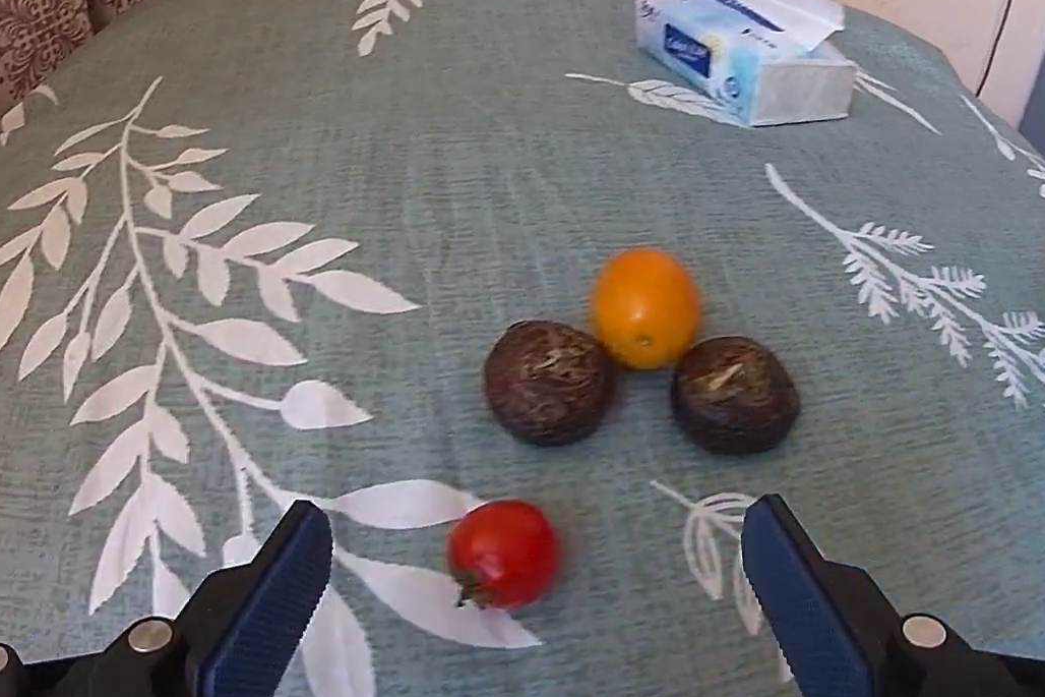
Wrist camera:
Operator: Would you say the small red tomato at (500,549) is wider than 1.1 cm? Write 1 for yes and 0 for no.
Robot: 1
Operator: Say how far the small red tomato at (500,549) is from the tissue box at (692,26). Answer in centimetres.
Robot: It comes to 32.0 cm.
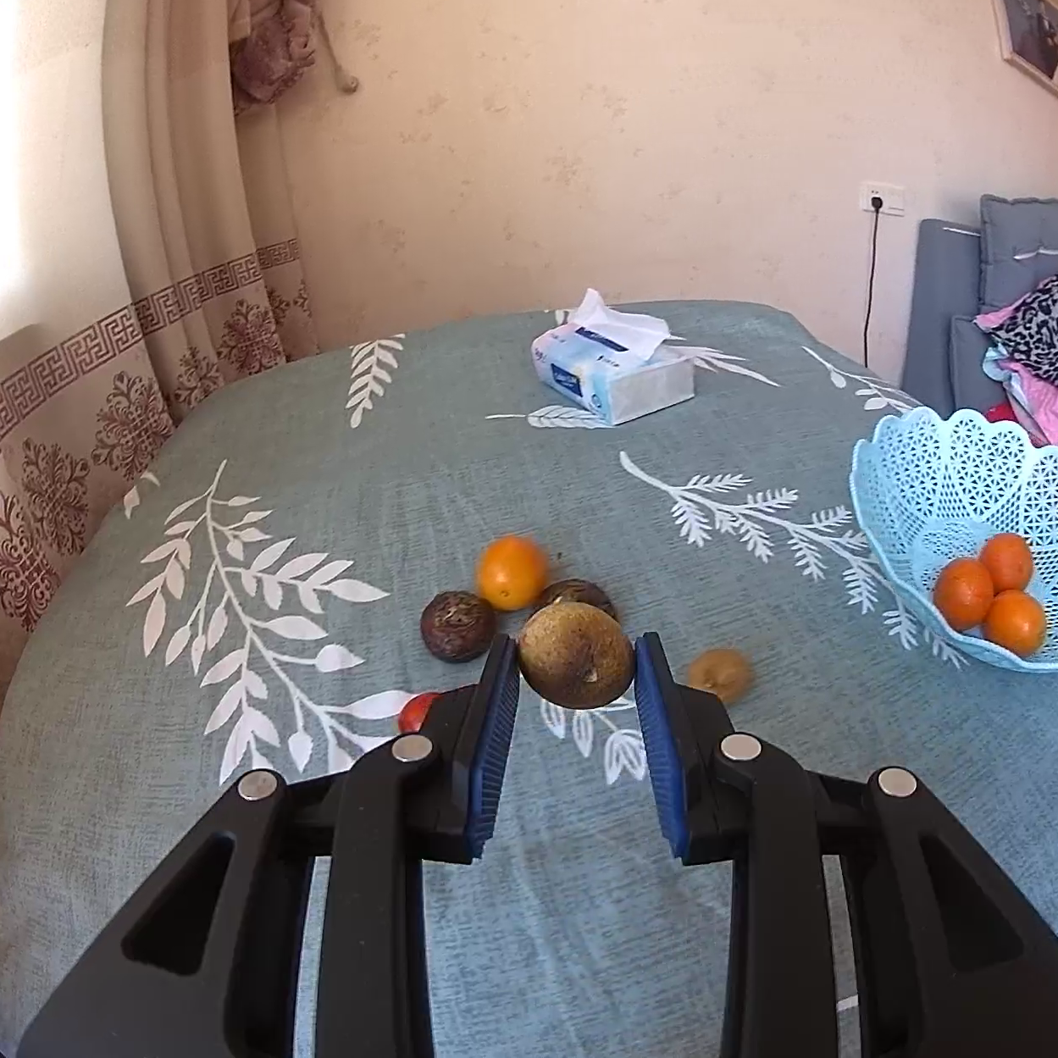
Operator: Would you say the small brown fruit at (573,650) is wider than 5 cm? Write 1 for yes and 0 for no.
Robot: 0
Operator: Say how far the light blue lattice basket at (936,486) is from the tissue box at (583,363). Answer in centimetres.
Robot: It comes to 29.1 cm.
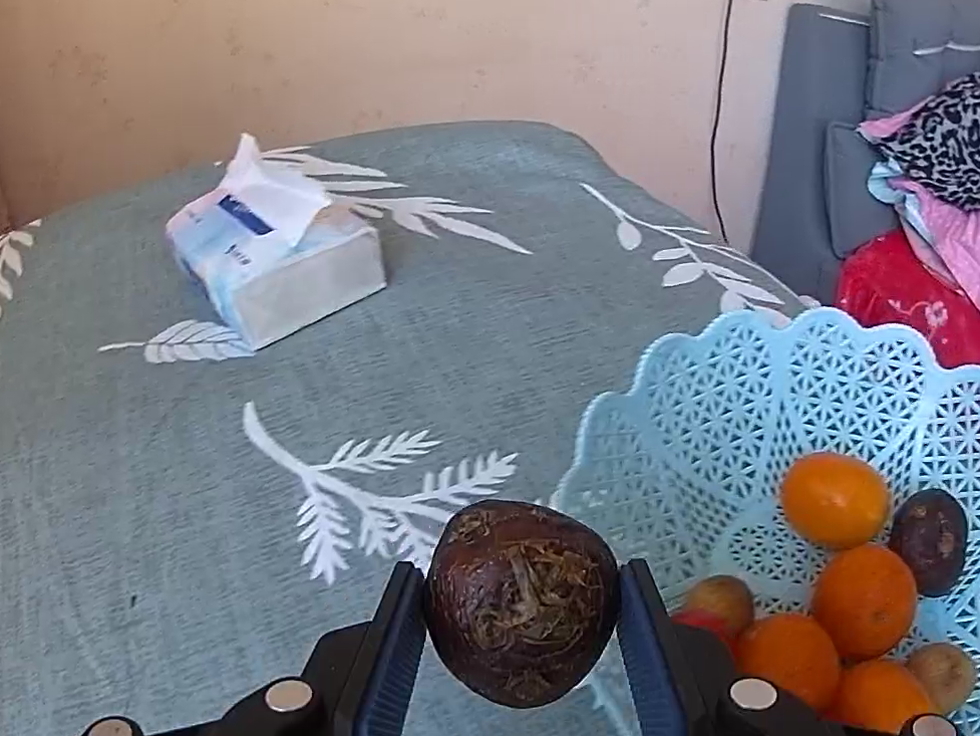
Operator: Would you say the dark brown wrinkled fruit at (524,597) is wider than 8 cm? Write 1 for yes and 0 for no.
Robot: 0
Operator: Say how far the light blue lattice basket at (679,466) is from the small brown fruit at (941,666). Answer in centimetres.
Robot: It comes to 12.5 cm.
